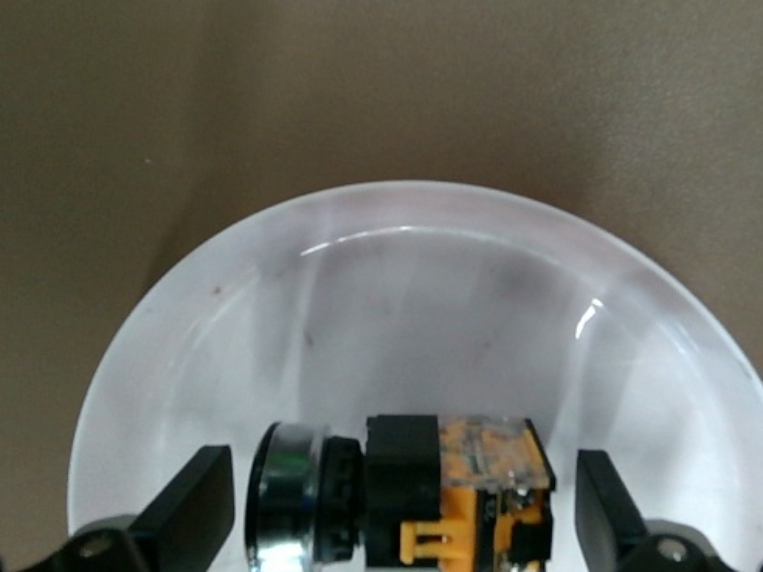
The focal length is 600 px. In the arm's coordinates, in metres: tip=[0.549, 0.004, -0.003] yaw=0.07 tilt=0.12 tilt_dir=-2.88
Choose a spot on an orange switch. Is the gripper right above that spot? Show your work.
Orange switch: at (455, 503)
Where the gripper would land: (410, 465)
Gap right in the picture ≈ 0.016 m
Gap up in the picture ≈ 0.008 m (as if seen from straight overhead; perspective puts the point's pixel below the landing spot)
Picture right, in the arm's axes = (cos(yaw), sin(yaw)) = (cos(0.07), sin(0.07)) = (0.998, 0.070)
Picture up, in the arm's axes = (-sin(yaw), cos(yaw)) = (-0.070, 0.998)
Move = gap right * picture right + gap up * picture up = 0.016 * (0.998, 0.070) + 0.008 * (-0.070, 0.998) = (0.015, 0.009) m
Goal = tip + move = (0.549, 0.004) + (0.015, 0.009) = (0.564, 0.013) m
Distance to move = sqrt(0.015^2 + 0.009^2) = 0.017 m
Lined up (within 0.02 m)? 0.017 < 0.02, so yes
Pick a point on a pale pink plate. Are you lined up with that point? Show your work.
Pale pink plate: at (416, 307)
Where the gripper would land: (410, 465)
Gap right in the picture ≈ 0.002 m
Gap up in the picture ≈ 0.044 m
Picture right, in the arm's axes = (cos(yaw), sin(yaw)) = (cos(0.07), sin(0.07)) = (0.998, 0.070)
Picture up, in the arm's axes = (-sin(yaw), cos(yaw)) = (-0.070, 0.998)
Move = gap right * picture right + gap up * picture up = 0.002 * (0.998, 0.070) + 0.044 * (-0.070, 0.998) = (-0.001, 0.044) m
Goal = tip + move = (0.549, 0.004) + (-0.001, 0.044) = (0.548, 0.048) m
Distance to move = sqrt((-0.001)^2 + 0.044^2) = 0.044 m
Lined up (within 0.02 m)? 0.044 >= 0.02, so no
